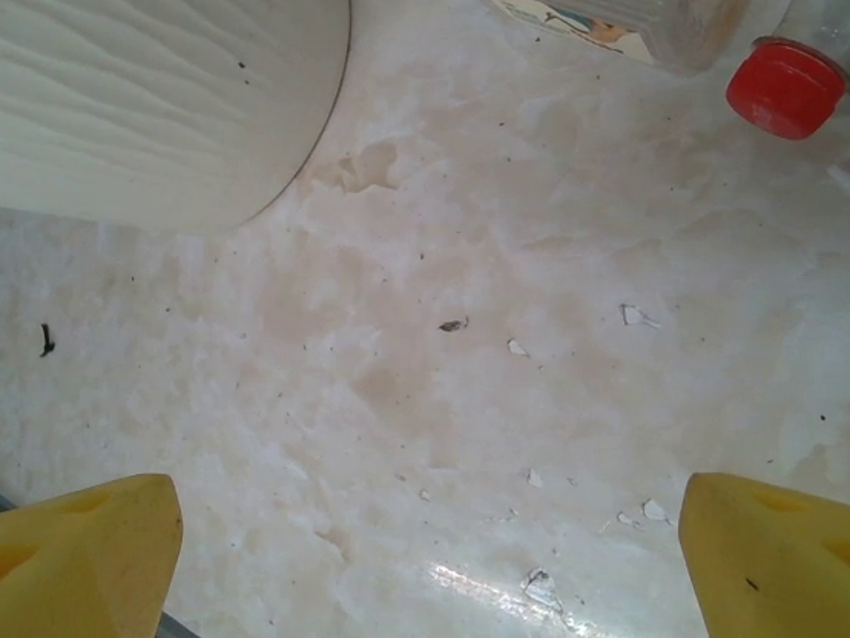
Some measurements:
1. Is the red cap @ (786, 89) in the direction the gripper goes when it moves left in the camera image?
no
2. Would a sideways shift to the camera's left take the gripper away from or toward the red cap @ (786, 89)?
away from
